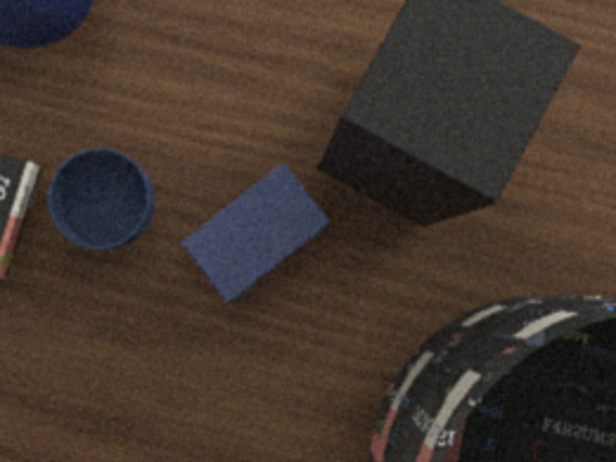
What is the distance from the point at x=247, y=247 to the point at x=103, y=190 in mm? 75
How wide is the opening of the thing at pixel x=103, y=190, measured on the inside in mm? 43
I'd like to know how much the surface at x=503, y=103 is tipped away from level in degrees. 0
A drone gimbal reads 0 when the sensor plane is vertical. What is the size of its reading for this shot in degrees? 86
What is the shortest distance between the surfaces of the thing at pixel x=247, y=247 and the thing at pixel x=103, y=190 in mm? 18
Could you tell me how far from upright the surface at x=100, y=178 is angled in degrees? 90
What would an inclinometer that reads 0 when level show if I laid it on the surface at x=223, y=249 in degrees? 0
